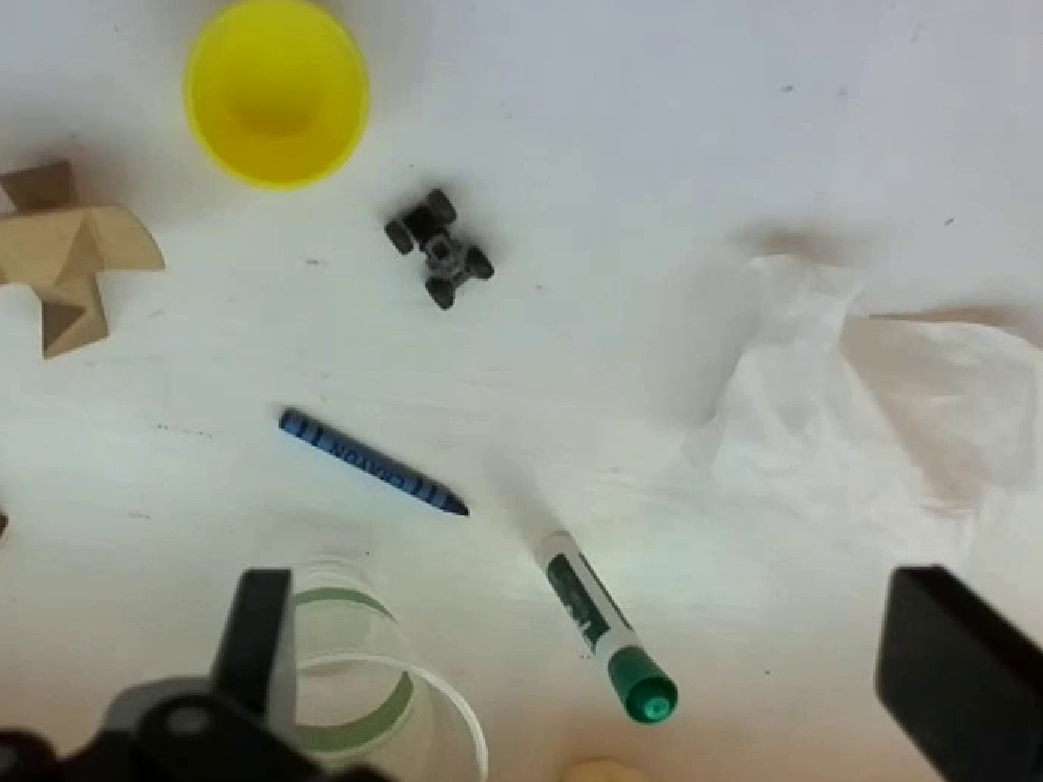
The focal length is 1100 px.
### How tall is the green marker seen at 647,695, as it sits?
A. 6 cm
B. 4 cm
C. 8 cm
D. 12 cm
D.

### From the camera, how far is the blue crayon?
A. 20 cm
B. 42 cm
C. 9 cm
B.

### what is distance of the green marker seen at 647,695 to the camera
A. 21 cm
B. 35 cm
B.

